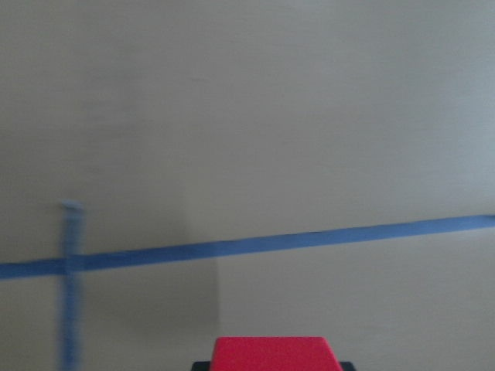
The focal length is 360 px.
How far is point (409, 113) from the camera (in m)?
0.259
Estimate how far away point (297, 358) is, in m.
0.141
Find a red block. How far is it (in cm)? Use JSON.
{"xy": [234, 353], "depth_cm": 14.2}
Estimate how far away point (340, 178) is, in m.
0.245
